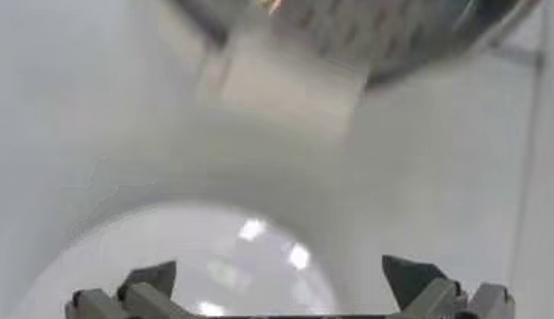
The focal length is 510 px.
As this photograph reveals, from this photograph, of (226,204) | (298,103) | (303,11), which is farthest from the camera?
(226,204)

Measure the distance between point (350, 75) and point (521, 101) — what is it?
37.0 cm

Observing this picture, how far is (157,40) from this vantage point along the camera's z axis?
1.490 ft

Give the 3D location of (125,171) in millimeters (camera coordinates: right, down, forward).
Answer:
(-135, 10, 444)

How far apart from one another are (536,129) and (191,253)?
40.8 centimetres

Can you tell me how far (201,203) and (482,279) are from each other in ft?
1.05

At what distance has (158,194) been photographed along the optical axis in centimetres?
45.3

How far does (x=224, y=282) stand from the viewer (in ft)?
1.52

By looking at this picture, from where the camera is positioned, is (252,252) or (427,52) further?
(252,252)

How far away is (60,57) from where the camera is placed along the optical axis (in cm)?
42.9

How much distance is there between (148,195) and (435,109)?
1.017ft

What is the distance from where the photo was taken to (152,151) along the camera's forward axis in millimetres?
452

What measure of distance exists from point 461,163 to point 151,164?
327mm

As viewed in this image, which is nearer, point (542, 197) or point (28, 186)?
point (28, 186)

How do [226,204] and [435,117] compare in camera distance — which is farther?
[435,117]

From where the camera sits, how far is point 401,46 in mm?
367

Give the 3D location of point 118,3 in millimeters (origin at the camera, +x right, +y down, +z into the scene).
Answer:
(-141, -139, 444)

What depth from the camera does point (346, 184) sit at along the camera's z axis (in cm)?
51.0

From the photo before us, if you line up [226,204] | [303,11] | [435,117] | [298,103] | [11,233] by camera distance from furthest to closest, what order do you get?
[435,117]
[226,204]
[11,233]
[303,11]
[298,103]

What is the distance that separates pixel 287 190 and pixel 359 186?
0.08 meters

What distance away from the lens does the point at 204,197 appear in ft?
1.53

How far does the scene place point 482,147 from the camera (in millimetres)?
560

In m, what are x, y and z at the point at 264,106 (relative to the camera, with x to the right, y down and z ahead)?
(-0.007, -0.029, 0.282)
